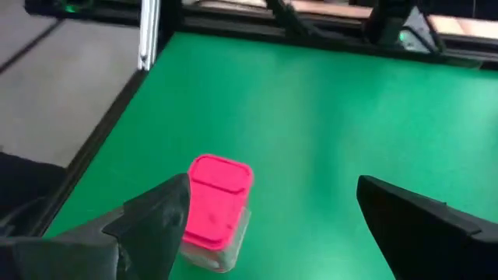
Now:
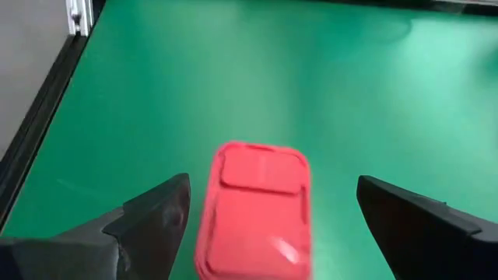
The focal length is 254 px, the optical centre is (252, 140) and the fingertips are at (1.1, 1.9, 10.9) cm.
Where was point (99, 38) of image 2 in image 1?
[158, 72]
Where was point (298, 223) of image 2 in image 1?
[232, 211]
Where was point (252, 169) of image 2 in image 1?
[213, 173]
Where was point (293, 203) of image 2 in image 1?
[232, 198]
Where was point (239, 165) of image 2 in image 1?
[206, 169]
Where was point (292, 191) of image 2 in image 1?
[233, 191]
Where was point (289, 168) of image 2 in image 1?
[237, 176]
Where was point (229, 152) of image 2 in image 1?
[202, 160]
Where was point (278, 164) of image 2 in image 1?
[230, 172]
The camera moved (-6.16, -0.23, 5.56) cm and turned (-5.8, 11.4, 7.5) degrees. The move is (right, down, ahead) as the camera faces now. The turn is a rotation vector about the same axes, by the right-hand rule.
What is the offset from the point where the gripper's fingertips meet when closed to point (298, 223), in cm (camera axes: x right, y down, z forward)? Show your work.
In image 1: (232, 211)
Lens distortion: small
Corrected for the turn = (232, 211) rotated by (5.8, -11.4, -7.5) degrees = (189, 191)
Parallax in x = 189 − 298 = -109 px
Pixels from centre = 189 − 252 = -63 px
Depth = (focal length × move right − pixels from centre × move ahead) ÷ parallax = (254 × (-6.16) − (-63) × 5.56) ÷ (-109) = (-1564.64 − (-350.28)) ÷ (-109) = -1214.36 ÷ (-109) = 11.1 cm
Right of the camera = (x − centre x) × depth ÷ focal length = (298 − 252) × 11.1 ÷ 254 = 2.0 cm
Down from the camera = (y − centre y) × depth ÷ focal length = (223 − 140) × 11.1 ÷ 254 = 3.6 cm
From the fingertips = (right, down, depth) − fingertips = (2.0, 3.6, 11.1) − (1.1, 1.9, 10.9) = (0.9, 1.7, 0.2) cm
Between the fingers? maybe
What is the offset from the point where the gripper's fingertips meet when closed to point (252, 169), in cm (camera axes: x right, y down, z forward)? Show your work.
In image 1: (213, 173)
Lens distortion: small
Corrected for the turn = (213, 173) rotated by (5.8, -11.4, -7.5) degrees = (163, 157)
Parallax in x = 163 − 252 = -89 px
Pixels from centre = 163 − 252 = -89 px
Depth = (focal length × move right − pixels from centre × move ahead) ÷ parallax = (254 × (-6.16) − (-89) × 5.56) ÷ (-89) = (-1564.64 − (-494.84)) ÷ (-89) = -1069.8 ÷ (-89) = 12.0 cm
Right of the camera = (x − centre x) × depth ÷ focal length = (252 − 252) × 12.0 ÷ 254 = 0.0 cm
Down from the camera = (y − centre y) × depth ÷ focal length = (169 − 140) × 12.0 ÷ 254 = 1.4 cm
From the fingertips = (right, down, depth) − fingertips = (0.0, 1.4, 12.0) − (1.1, 1.9, 10.9) = (-1.1, -0.5, 1.1) cm
Between the fingers? maybe
